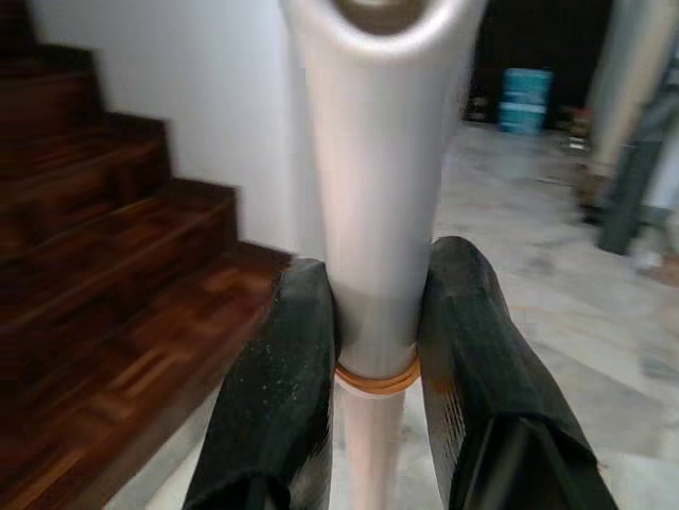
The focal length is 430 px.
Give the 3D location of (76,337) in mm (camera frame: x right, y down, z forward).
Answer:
(-552, 172, 892)

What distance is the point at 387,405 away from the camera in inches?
4.24

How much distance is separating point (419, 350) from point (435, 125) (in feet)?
0.150

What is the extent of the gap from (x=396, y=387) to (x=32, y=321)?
0.937m

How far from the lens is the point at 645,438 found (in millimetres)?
959

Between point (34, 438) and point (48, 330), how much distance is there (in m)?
0.194

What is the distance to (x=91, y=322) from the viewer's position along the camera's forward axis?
917 millimetres

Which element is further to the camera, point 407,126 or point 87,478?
point 87,478

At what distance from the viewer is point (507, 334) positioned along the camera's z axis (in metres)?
0.066

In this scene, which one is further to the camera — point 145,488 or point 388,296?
point 145,488

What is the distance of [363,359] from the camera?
0.300 feet

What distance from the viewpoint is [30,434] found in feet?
2.575

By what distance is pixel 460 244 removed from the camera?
94 mm

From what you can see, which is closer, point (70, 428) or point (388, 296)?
point (388, 296)

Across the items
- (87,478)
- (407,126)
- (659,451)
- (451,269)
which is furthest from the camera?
(659,451)

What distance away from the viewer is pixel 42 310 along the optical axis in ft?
2.710

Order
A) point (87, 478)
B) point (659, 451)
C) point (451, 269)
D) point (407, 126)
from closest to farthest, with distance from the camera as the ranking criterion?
point (407, 126) → point (451, 269) → point (87, 478) → point (659, 451)

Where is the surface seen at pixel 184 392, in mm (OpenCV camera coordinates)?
(-321, 279, 871)

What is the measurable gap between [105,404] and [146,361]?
0.361 feet

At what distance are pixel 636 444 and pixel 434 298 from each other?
1.146 m

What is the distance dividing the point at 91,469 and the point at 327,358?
2.933ft

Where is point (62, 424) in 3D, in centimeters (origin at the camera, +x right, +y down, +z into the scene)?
(-52.0, 31.5, 79.8)

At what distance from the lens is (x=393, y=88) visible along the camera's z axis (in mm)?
59
